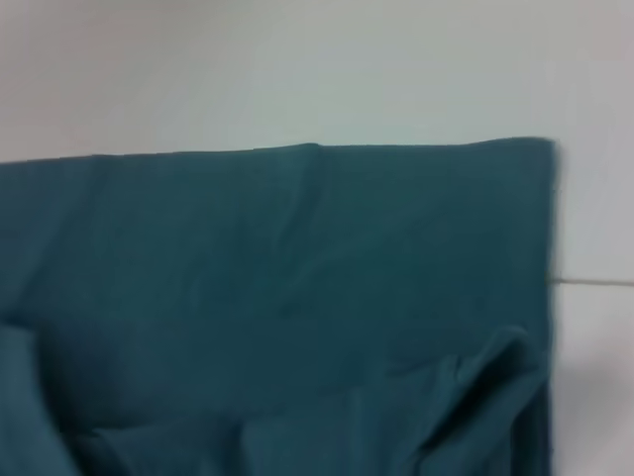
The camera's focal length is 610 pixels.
Prompt: Distance of the spot at pixel (126, 364) from the lens?
Response: ~0.36 metres

Prompt: What's the distance from my viewpoint to the spot at pixel (246, 112)?
Response: ~0.52 metres

Prompt: Depth check: which is nearer the camera, the spot at pixel (314, 305) or the spot at pixel (433, 110)?
Response: the spot at pixel (314, 305)

Prompt: From this vantage point, how far off is the spot at pixel (389, 293)?
Response: ~0.36 metres

Prompt: The spot at pixel (603, 438) from the spot at pixel (433, 110), distance?
Response: ~0.27 metres

Prompt: What's the distance to the spot at pixel (603, 438) from the camera position?
Response: ~0.28 metres

Prompt: dist the spot at pixel (551, 188) to the spot at pixel (389, 293)?
Response: ~0.13 metres

Prompt: What's the straight distance from the spot at pixel (314, 305) over to the spot at pixel (126, 364)?
Response: ~0.12 metres

